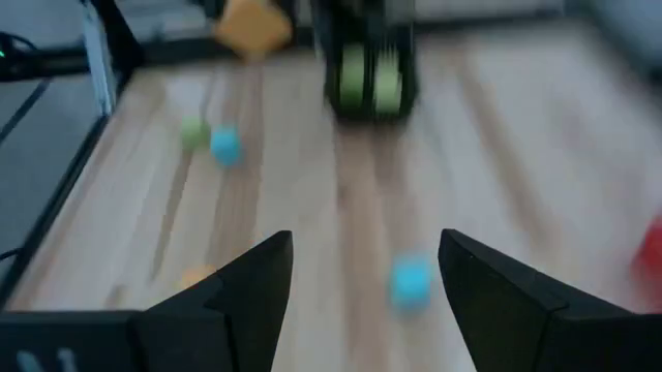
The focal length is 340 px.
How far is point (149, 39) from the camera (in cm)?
58.2
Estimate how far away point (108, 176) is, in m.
0.41
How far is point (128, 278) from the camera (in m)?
0.33
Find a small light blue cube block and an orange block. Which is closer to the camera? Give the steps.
Small light blue cube block: pixel (410, 272), depth ≈ 27.7 cm
Orange block: pixel (253, 26), depth ≈ 17.8 cm
Compare the depths: 17.8 < 27.7
Closer to the camera: orange block
